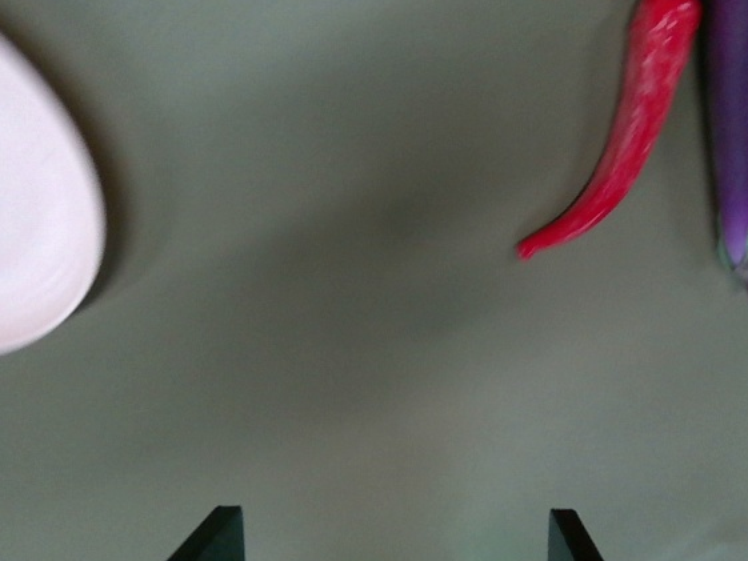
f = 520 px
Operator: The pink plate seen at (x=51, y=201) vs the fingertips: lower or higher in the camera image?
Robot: Higher
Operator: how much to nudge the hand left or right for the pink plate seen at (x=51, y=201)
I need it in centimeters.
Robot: 18.6 centimeters left
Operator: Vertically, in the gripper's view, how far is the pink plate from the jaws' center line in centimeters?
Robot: 11.6 centimeters up
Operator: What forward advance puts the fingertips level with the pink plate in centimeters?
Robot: Around 11.0 centimeters
